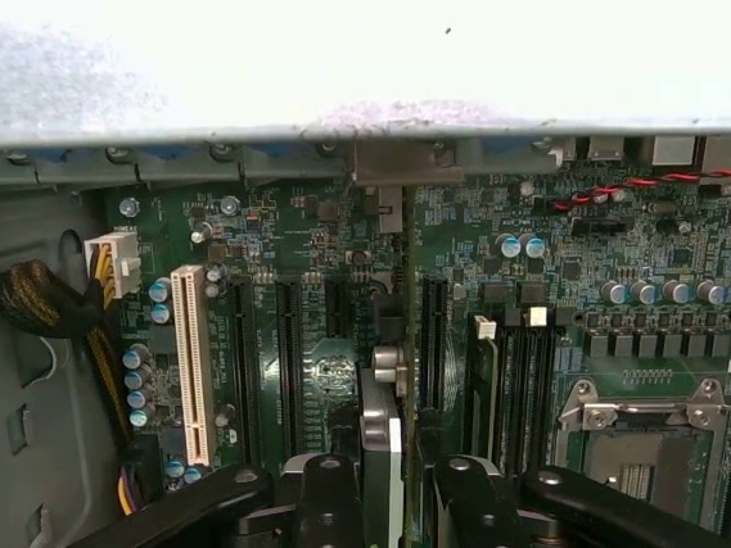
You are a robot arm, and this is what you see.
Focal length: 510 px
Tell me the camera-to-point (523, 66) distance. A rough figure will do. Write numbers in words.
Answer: Six centimetres
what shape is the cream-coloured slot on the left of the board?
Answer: Long, narrow rectangle
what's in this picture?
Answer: A black gripper is reaching into an open computer case with a green motherboard that has slots, capacitors and cables on it.
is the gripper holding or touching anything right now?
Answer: There's a thin upright piece with a white edge between the fingers, but I can't tell if they're actually gripping it.
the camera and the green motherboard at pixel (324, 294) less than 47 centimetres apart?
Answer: Yes
